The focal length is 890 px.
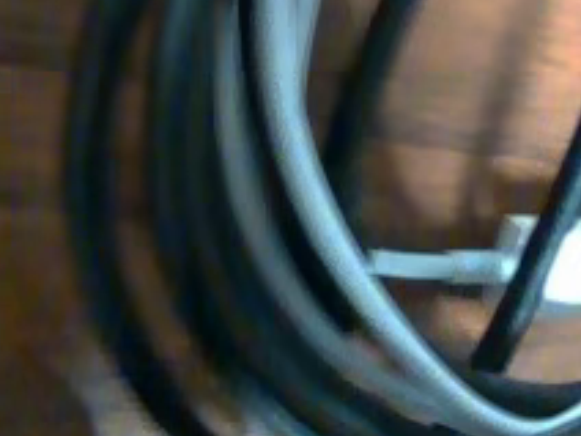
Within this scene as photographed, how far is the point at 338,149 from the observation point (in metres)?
0.106

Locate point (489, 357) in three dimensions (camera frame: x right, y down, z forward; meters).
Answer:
(0.027, 0.019, 0.121)

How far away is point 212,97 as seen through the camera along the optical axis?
0.092 metres

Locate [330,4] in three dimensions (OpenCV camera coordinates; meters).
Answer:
(0.005, -0.025, 0.105)

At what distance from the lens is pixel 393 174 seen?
11.4 centimetres

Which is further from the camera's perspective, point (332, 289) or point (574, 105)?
point (574, 105)

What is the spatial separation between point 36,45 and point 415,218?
0.054m

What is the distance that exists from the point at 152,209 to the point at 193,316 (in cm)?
1.2

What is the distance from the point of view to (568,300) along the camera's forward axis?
5.18 inches

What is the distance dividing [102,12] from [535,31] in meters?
0.062

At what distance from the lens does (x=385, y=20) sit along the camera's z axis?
10.7 cm

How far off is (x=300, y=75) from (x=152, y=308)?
3.0 centimetres

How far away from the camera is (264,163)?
0.096 m

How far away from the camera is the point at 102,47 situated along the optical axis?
9.0 centimetres

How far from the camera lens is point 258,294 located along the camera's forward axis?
0.096m

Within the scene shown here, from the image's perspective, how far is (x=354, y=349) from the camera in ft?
0.333

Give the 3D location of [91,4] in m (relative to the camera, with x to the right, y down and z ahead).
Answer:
(-0.020, -0.022, 0.090)

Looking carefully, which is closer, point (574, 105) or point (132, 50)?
point (132, 50)

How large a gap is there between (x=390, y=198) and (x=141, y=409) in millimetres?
41
